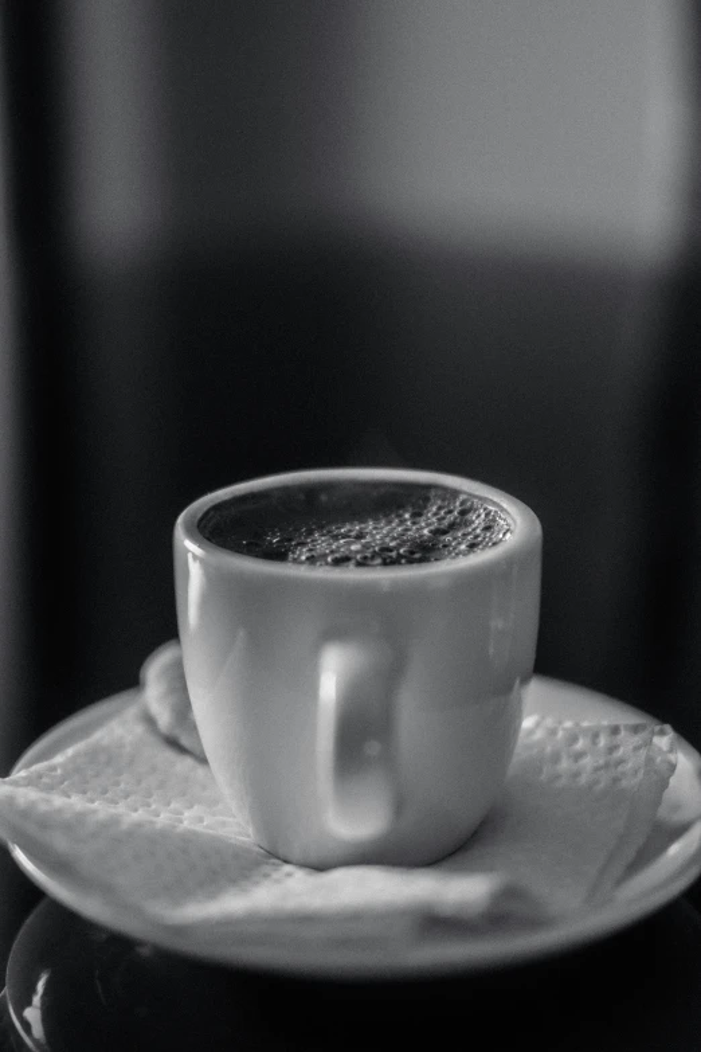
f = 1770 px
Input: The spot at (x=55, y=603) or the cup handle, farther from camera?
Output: spot at (x=55, y=603)
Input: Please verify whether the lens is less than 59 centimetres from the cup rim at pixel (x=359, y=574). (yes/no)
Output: Yes.
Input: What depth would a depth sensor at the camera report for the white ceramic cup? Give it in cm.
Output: 29.7
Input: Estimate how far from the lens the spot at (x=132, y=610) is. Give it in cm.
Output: 43.0
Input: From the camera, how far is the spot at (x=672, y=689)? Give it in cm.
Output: 39.8
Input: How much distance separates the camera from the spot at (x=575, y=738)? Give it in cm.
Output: 34.9
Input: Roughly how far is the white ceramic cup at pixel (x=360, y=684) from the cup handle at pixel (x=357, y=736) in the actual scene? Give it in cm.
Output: 0.9
